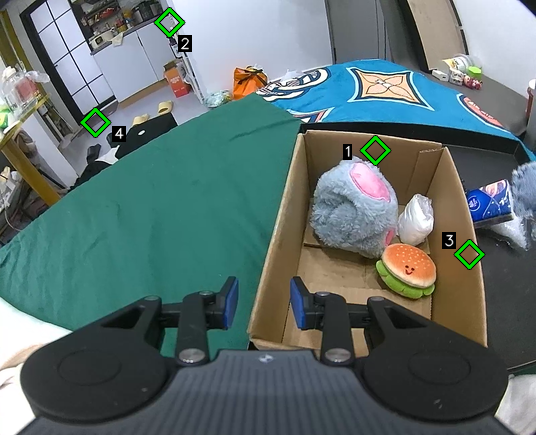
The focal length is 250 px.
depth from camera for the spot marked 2 ~1.657 meters
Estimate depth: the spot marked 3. ~0.138 meters
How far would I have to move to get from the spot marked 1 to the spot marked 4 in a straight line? ~3.041 meters
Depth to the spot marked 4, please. ~2.194 meters
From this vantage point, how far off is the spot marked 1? ~0.222 meters
